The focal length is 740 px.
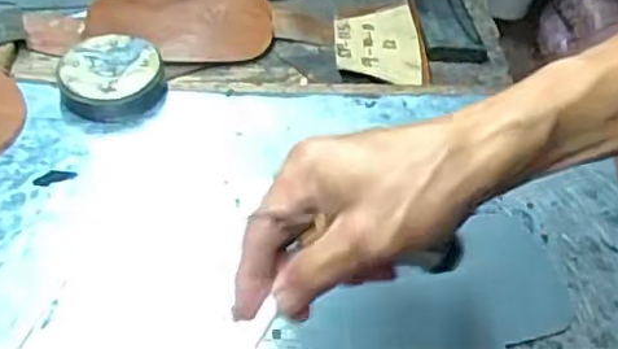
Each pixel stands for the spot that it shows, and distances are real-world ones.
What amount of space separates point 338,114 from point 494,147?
24.6cm

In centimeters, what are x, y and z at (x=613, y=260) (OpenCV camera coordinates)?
(19.2, 5.4, 46.3)

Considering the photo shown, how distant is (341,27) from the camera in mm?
648

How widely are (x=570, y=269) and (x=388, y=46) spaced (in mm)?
266

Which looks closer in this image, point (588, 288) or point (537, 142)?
point (537, 142)

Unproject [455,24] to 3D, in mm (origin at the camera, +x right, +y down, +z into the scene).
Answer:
(134, -137, 670)

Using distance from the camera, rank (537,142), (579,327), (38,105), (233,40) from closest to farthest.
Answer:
(537,142) → (579,327) → (38,105) → (233,40)

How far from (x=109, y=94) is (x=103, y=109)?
16 mm

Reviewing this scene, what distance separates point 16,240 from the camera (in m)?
0.47

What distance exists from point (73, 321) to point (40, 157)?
143 millimetres

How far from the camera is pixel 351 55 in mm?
632

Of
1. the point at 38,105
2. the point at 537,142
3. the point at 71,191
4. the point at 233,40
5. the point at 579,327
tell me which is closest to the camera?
the point at 537,142

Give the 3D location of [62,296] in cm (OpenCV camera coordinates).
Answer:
(-14.7, 7.2, 43.9)

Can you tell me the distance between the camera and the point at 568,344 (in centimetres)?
42.2

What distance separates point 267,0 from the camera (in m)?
0.70

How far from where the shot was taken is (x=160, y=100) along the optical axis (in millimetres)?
566

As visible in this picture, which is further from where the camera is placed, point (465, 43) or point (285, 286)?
point (465, 43)

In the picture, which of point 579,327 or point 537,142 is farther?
point 579,327

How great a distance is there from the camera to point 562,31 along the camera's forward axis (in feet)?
6.75

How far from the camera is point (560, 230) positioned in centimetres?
47.8

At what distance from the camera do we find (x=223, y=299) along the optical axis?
0.44 metres

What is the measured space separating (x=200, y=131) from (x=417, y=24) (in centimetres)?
24.5

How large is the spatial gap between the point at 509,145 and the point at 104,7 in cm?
46.5
